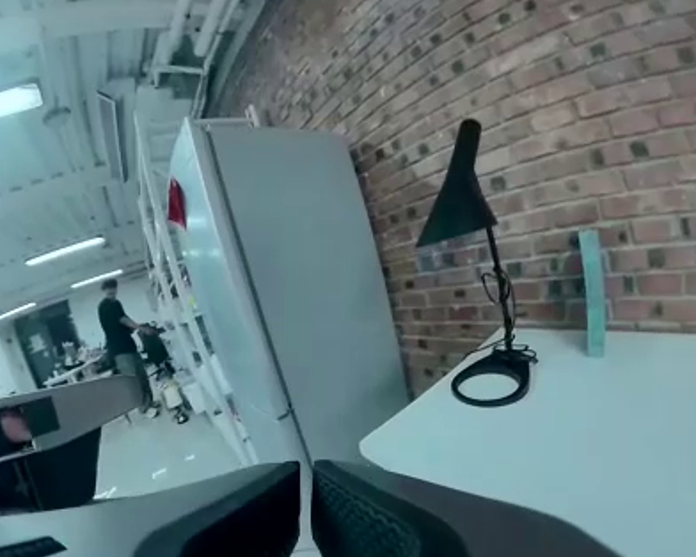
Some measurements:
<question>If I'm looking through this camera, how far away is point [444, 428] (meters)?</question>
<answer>0.38</answer>
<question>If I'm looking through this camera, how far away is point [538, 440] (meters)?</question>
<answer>0.29</answer>
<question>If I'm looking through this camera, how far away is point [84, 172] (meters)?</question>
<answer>1.94</answer>
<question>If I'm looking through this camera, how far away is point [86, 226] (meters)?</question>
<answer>2.74</answer>
